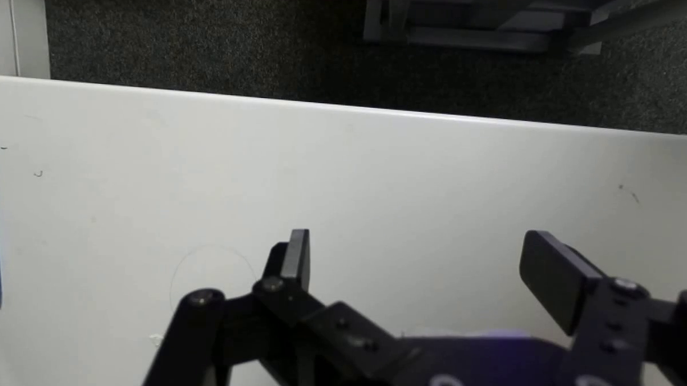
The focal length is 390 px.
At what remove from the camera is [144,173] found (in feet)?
1.056

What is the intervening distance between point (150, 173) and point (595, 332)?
32.1 cm

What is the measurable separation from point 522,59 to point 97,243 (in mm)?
1130

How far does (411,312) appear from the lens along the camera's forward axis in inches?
12.61

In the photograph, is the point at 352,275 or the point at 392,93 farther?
the point at 392,93

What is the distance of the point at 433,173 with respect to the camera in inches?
11.60

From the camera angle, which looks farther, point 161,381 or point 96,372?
point 96,372

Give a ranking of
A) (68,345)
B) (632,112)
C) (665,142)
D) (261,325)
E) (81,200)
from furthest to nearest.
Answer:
(632,112) → (68,345) → (81,200) → (665,142) → (261,325)

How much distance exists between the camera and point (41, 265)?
1.158 ft

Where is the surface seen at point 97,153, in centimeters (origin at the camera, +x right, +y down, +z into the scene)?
(-20.6, -3.3, 32.3)

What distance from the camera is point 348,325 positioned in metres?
0.090

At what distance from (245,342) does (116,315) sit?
1.022 ft

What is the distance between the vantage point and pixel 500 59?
1.111 metres

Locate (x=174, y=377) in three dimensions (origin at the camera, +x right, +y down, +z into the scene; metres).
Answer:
(-0.034, 0.038, 0.079)

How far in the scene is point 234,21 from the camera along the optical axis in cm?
117.5

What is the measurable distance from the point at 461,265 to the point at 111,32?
1.361 m

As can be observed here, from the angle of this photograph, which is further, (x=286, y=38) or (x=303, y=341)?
(x=286, y=38)

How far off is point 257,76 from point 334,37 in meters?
0.264

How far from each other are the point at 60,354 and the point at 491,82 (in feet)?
3.713

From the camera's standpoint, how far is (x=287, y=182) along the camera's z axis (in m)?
0.309

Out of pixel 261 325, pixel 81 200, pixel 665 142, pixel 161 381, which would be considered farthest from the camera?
pixel 81 200

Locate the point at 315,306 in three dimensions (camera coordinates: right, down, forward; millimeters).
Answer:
(-7, 30, 103)

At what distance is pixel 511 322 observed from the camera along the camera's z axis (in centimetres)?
31.3
